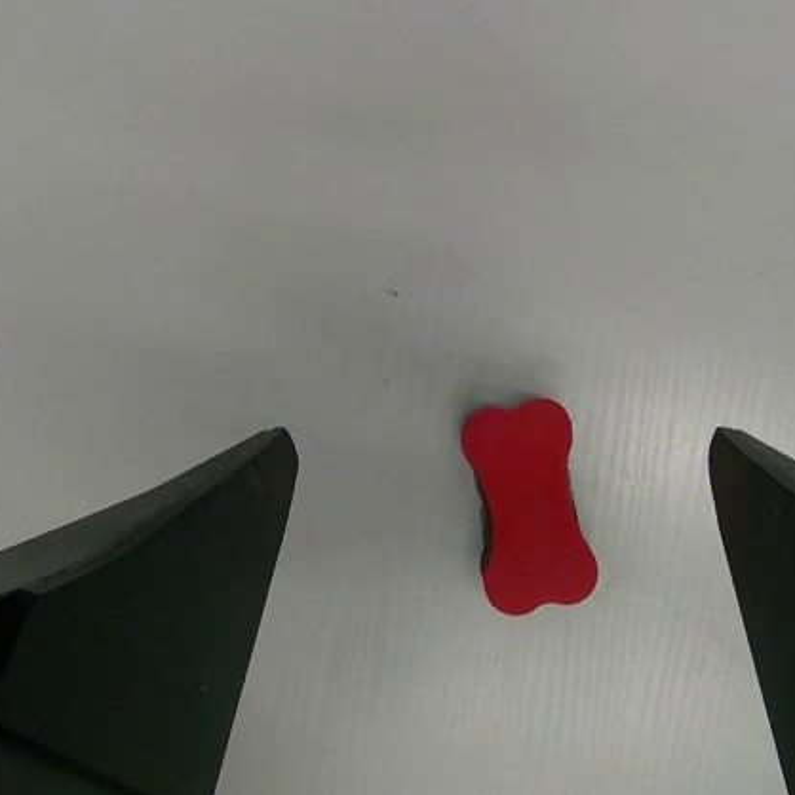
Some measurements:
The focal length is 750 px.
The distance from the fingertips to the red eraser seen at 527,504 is 115 mm.
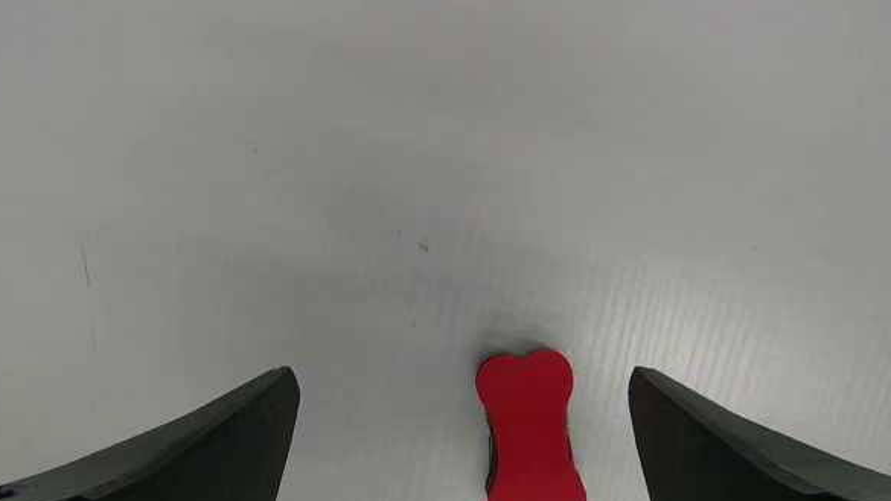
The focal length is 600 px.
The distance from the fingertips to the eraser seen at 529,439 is 100 mm.
